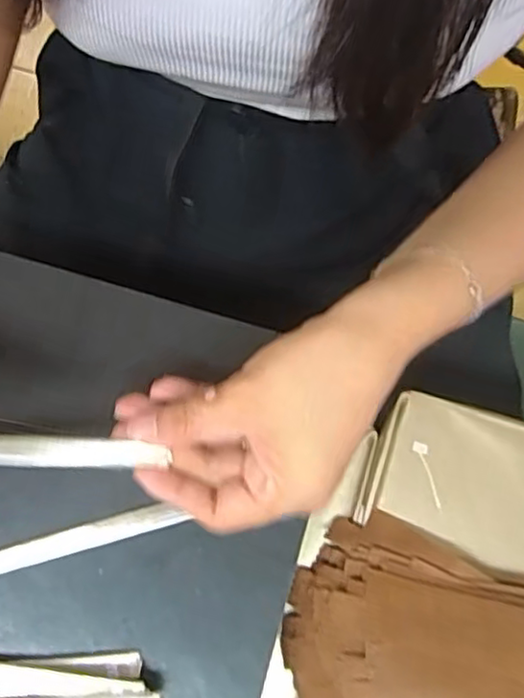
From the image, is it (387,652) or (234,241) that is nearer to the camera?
(387,652)

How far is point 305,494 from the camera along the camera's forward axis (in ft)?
0.869

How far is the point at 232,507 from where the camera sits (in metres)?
0.271

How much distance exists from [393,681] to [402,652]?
0.043ft

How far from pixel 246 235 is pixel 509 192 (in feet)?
0.528

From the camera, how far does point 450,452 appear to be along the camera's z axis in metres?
0.370

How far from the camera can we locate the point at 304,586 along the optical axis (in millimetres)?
341

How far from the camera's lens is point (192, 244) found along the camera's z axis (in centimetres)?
43.4

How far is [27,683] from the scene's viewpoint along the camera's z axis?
0.962 ft

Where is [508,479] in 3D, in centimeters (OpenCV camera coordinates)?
(12.7, 6.9, 37.0)

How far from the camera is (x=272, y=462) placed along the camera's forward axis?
26.6 centimetres

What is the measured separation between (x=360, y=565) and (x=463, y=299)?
0.143m

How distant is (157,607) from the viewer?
315mm

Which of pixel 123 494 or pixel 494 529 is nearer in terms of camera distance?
pixel 123 494

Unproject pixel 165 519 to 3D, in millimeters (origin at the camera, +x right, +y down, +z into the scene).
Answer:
(-51, 86, 321)

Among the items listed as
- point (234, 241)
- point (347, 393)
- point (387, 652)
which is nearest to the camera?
point (347, 393)

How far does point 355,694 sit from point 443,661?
43 mm

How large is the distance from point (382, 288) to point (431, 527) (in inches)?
5.83

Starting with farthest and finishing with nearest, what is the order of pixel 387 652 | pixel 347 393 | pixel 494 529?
pixel 494 529 → pixel 387 652 → pixel 347 393

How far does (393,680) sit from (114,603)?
13.3 cm

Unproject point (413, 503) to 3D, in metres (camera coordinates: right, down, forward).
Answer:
(0.077, 0.082, 0.362)

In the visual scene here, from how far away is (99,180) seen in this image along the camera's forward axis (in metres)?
0.445

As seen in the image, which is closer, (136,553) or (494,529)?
(136,553)
